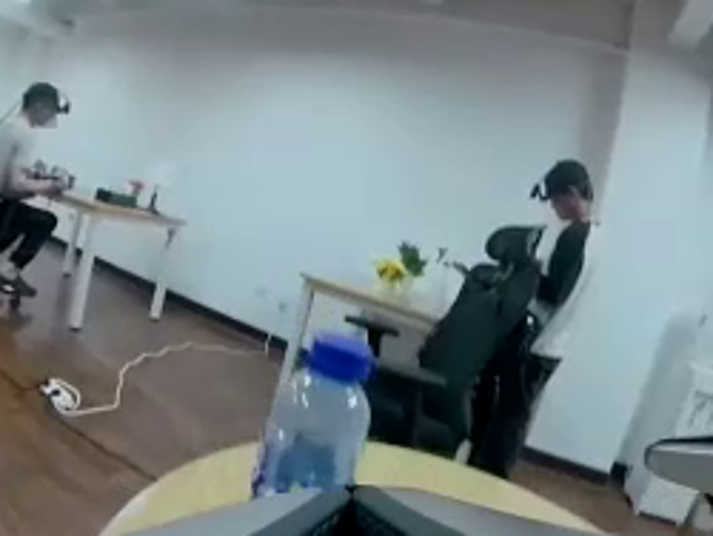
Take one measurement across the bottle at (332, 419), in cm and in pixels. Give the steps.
Actual size: about 6.1 cm
Edges: (273, 408), (368, 427)
Apparent size = sqrt((368 - 273)^2 + (427 - 408)^2) = 97 px
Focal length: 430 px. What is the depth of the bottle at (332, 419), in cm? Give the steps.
Distance = focal length * actual size / apparent size = 430 * 6.1 / 97 = 27.0 cm
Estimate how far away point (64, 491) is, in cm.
109.8
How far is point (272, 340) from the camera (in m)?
3.152
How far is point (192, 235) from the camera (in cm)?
339.8
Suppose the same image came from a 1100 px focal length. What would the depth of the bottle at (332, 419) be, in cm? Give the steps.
Distance = focal length * actual size / apparent size = 1100 * 6.1 / 97 = 69.2 cm
